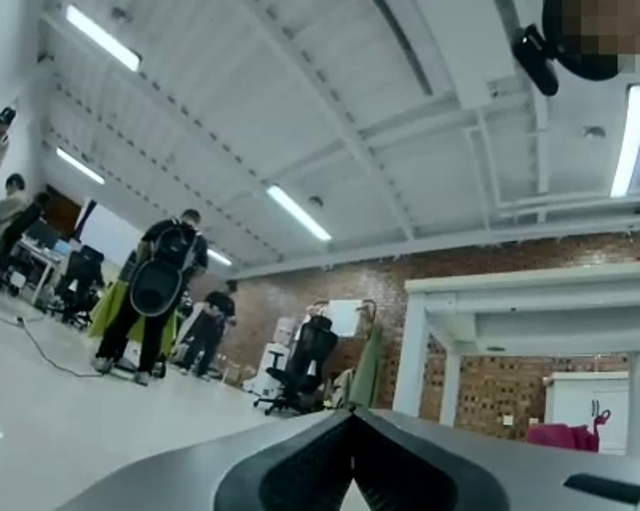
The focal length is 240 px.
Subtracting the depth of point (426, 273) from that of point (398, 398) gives -8 feet.
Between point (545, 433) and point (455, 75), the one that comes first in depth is point (545, 433).
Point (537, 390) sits 5 feet from the camera.
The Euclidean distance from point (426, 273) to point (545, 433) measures 10 feet.
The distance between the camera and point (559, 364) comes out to 5 feet.
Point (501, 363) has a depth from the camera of 6 feet.
